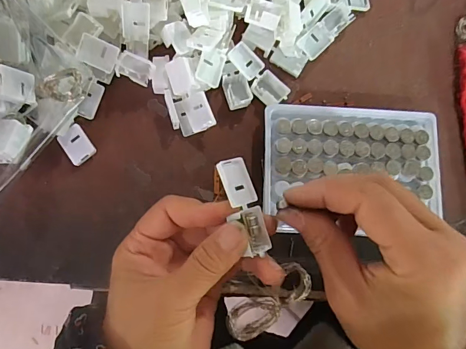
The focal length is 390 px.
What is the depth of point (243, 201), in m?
0.217
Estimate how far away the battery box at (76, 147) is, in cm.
28.9
